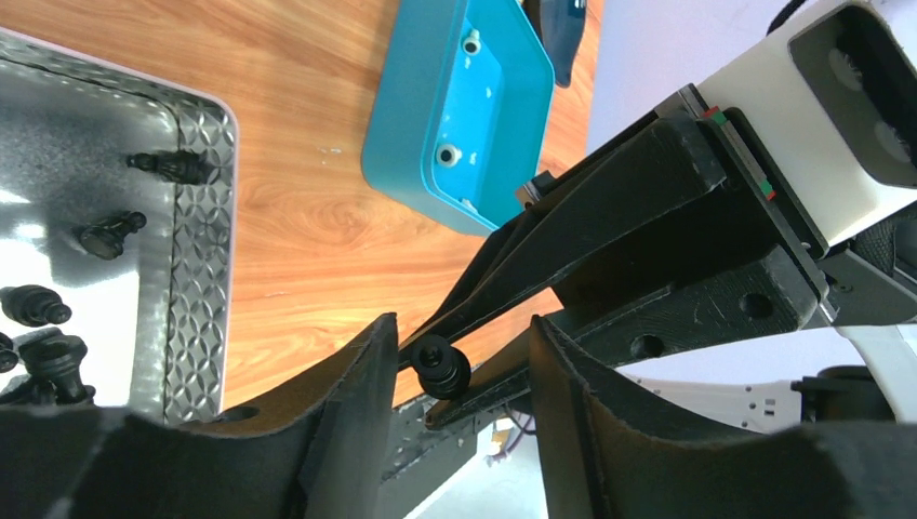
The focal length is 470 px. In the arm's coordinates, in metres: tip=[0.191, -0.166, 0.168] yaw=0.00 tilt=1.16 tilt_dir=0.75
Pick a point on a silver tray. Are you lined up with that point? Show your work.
Silver tray: pixel (200, 260)
Where the gripper would land, going straight down: (452, 316)
Gap right in the image ≈ -0.002 m
Gap up in the image ≈ 0.002 m
Image right, in the arm's axes = (cos(yaw), sin(yaw)) = (cos(0.00), sin(0.00)) = (1.000, 0.000)
Image up, in the arm's axes = (-sin(yaw), cos(yaw)) = (0.000, 1.000)
Move = gap right × image right + gap up × image up = -0.002 × (1.000, 0.000) + 0.002 × (0.000, 1.000) = (-0.002, 0.002) m
New position = tip + move = (0.191, -0.166) + (-0.002, 0.002) = (0.189, -0.164) m
Length of the move = √((-0.002)² + 0.002²) = 0.003 m
Lined up (within 0.02 m)? 0.003 < 0.02, so yes
